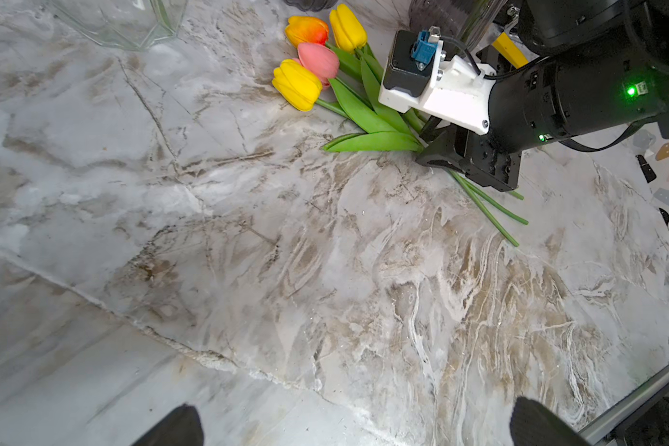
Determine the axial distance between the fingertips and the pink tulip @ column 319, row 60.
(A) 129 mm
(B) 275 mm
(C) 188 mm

B

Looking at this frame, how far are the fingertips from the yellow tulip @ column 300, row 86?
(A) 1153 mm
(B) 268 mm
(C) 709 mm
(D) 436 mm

B

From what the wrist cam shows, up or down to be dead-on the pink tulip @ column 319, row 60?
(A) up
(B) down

A

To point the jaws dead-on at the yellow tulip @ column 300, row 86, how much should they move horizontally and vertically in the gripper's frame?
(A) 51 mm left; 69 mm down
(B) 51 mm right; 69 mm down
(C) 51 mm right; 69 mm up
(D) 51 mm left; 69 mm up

D

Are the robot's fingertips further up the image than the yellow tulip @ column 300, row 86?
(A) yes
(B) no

B

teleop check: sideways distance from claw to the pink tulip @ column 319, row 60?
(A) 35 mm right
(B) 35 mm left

B

